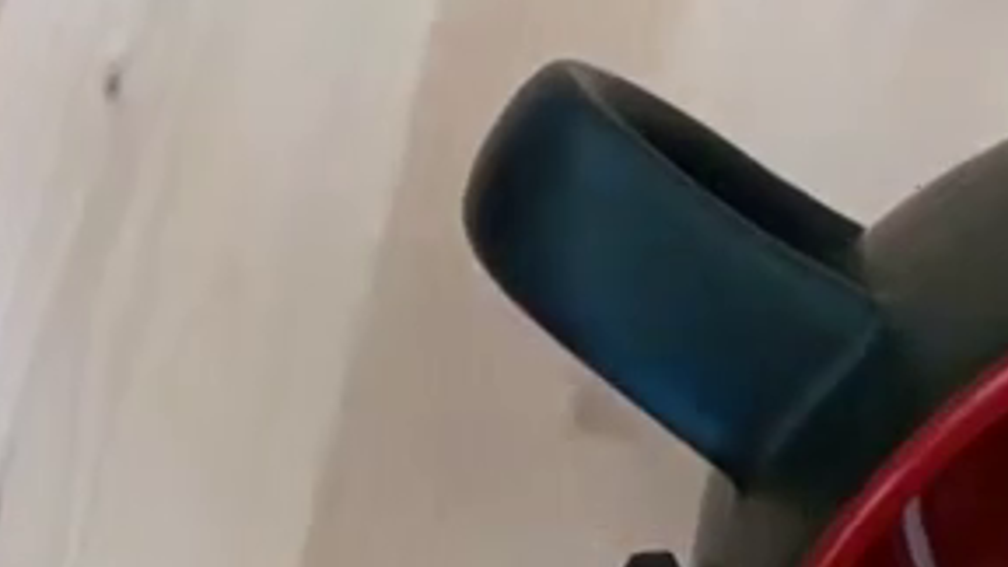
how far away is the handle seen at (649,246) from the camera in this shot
0.082 m

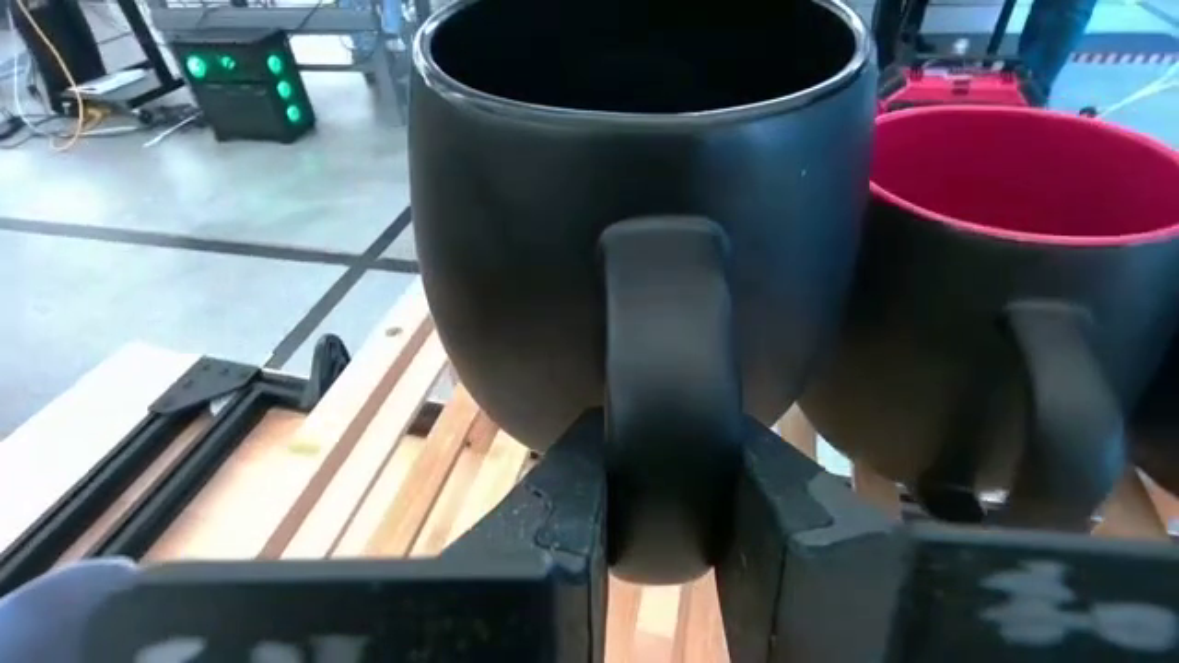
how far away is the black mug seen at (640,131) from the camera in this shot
0.094 m

